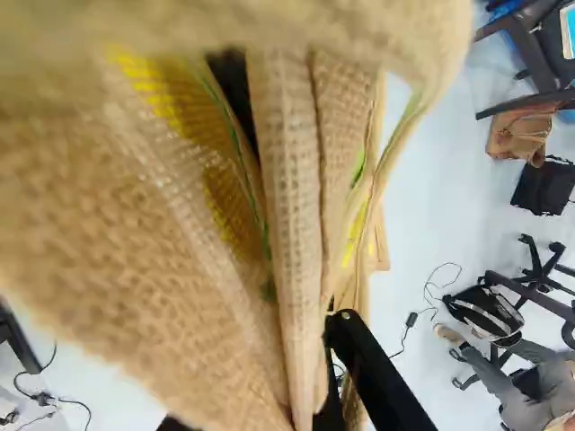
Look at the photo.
distance camera to the point at column 414, row 324 (m): 1.67
measured distance the point at column 414, row 272 to the point at column 409, row 303 (m): 0.26
estimated depth of the point at column 414, row 272 (m): 1.54
the point at column 401, row 258 z-depth (m): 1.49
distance from camera to the point at column 415, row 164 (m): 1.30
the point at column 458, row 197 depth (from camera) (m): 1.41
the point at column 409, row 303 depth (from camera) (m): 1.61
